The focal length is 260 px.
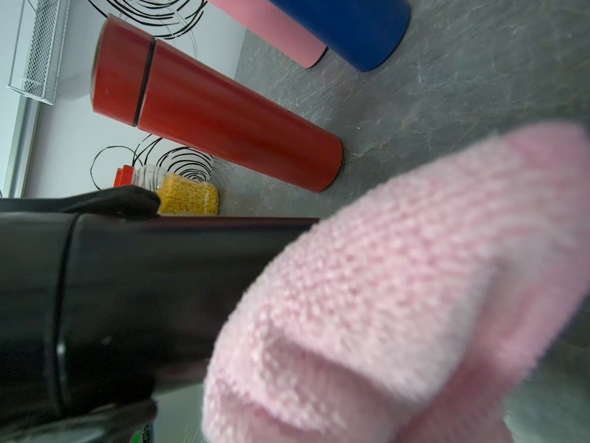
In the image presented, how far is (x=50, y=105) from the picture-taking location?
52.4 centimetres

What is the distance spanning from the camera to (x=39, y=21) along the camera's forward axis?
1.561 feet

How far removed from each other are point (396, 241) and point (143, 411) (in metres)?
0.081

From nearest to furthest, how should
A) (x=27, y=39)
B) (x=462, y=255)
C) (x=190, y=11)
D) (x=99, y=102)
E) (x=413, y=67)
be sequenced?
(x=462, y=255) < (x=99, y=102) < (x=413, y=67) < (x=27, y=39) < (x=190, y=11)

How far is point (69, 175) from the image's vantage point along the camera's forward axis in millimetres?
563

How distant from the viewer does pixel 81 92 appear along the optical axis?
0.549m

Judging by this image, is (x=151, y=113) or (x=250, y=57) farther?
(x=250, y=57)

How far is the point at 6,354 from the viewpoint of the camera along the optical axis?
0.205ft

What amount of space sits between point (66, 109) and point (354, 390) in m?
0.767

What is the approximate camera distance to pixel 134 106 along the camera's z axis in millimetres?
173

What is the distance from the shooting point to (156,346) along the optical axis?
0.078 metres

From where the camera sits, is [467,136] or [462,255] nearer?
[462,255]

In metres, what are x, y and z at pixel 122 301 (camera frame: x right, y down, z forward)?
(-0.053, 0.023, 0.075)

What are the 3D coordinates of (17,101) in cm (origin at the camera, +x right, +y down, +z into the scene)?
(-58.1, -23.4, 49.2)

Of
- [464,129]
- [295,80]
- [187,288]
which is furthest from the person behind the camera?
[295,80]

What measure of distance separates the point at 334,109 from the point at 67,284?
0.973 ft

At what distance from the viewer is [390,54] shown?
253 mm

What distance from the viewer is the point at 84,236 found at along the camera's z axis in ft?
0.255

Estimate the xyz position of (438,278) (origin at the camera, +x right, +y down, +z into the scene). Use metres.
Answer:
(0.025, 0.009, 0.047)

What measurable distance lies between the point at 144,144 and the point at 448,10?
0.665 m

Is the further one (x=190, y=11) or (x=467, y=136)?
(x=190, y=11)

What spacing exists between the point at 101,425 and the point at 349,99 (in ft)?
1.003

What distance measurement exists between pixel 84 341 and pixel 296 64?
42.4cm
